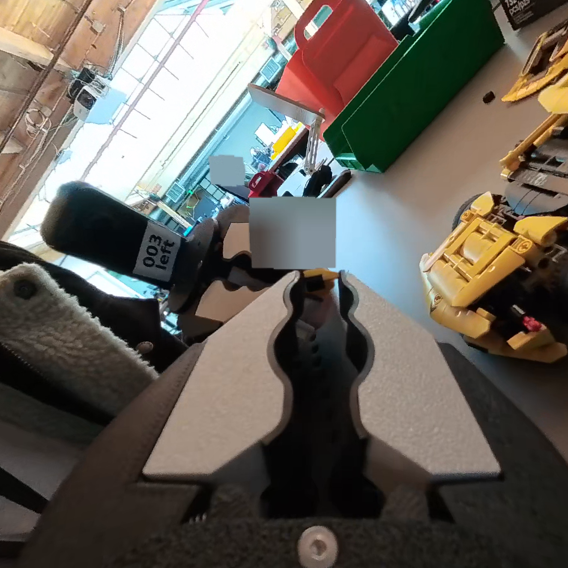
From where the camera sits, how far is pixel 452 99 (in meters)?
0.549

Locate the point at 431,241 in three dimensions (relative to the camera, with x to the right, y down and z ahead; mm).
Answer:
(142, -38, 312)

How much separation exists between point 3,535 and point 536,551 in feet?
0.911

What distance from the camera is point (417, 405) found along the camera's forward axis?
0.234 ft

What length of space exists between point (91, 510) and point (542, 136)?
26.6cm

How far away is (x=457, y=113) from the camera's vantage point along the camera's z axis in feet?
1.614

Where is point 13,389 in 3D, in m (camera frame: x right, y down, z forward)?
(-0.190, 0.079, 0.269)

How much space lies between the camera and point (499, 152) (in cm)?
32.3

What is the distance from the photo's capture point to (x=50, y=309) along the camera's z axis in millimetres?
276

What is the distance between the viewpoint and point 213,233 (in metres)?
0.246

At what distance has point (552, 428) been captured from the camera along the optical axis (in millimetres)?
130

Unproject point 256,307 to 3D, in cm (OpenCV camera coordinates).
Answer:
(-0.7, 0.8, 11.2)

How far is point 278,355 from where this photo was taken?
9.7 cm

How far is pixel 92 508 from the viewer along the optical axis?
60 millimetres

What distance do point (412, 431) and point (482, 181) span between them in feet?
1.050

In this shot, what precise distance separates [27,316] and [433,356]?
28.6 cm
